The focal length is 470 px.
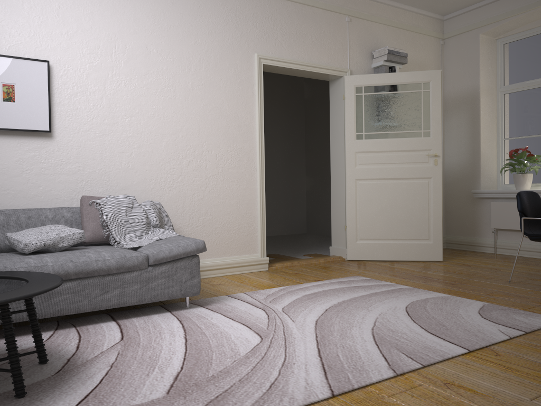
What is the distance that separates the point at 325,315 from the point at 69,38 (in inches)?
121

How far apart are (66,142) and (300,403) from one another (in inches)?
122

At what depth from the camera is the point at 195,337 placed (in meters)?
2.69

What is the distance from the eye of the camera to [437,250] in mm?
5320

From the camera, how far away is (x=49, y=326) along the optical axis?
116 inches

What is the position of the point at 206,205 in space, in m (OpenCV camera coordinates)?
(-0.81, 0.02, 4.60)

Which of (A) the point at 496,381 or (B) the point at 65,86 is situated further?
(B) the point at 65,86

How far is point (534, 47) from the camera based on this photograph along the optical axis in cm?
587

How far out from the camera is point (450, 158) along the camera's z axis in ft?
21.2

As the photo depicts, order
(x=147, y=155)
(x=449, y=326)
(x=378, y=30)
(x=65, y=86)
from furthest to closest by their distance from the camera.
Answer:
(x=378, y=30) → (x=147, y=155) → (x=65, y=86) → (x=449, y=326)

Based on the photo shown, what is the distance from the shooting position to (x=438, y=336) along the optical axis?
2.62 metres

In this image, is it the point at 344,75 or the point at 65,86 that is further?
the point at 344,75

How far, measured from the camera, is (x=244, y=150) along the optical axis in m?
4.81

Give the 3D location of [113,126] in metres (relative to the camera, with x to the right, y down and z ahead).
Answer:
(-1.54, -0.67, 4.10)

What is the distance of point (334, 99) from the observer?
5675 millimetres

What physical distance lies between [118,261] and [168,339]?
27.0 inches

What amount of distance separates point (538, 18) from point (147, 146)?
4.86 metres

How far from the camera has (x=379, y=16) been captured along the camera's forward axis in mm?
5826

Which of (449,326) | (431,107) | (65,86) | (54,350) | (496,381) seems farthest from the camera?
(431,107)

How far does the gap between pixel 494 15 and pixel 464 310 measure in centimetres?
430

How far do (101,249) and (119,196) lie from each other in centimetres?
65

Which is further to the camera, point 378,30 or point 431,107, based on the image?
point 378,30

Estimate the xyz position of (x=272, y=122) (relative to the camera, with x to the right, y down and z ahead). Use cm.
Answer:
(-32, -154, 893)
